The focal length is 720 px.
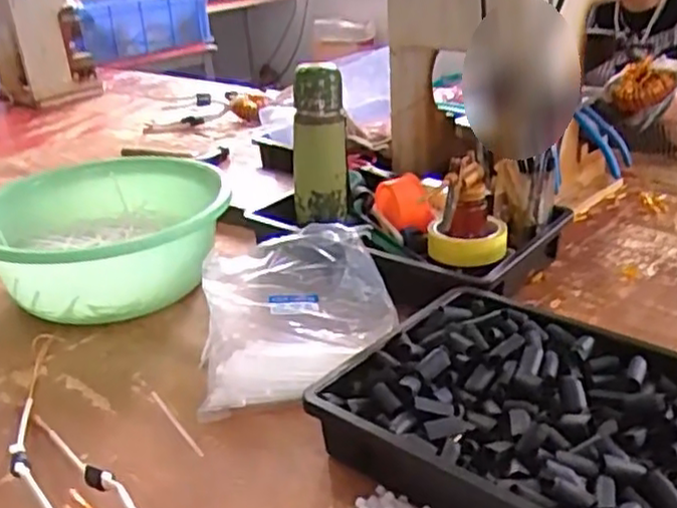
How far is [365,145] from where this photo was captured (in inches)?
44.67

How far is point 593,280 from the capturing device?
0.876m

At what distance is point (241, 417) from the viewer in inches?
26.00

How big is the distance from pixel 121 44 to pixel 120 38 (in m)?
0.020

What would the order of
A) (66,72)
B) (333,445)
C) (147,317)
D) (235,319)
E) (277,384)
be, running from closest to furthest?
(333,445) → (277,384) → (235,319) → (147,317) → (66,72)

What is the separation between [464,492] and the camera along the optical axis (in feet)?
1.645

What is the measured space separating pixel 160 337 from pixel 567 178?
636 mm

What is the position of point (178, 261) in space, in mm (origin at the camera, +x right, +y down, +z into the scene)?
(-175, 8, 785)

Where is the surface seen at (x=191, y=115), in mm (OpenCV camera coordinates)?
(-316, -297, 1549)

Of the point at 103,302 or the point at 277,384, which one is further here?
the point at 103,302

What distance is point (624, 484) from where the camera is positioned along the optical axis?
0.509 metres

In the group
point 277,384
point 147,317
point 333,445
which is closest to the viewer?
point 333,445

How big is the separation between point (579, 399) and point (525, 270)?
28.5 centimetres

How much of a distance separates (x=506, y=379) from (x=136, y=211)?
0.575 meters

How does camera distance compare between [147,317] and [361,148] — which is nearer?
[147,317]

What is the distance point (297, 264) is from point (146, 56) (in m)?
1.774

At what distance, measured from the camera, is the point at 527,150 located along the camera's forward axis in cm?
128.4

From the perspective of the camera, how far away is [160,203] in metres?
0.971

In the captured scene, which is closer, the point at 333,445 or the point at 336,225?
the point at 333,445

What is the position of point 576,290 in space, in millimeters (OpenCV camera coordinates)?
(279, 43, 845)

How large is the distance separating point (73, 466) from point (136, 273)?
23.4 cm

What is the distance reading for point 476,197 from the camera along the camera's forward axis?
851mm

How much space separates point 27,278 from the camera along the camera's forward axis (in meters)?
0.820
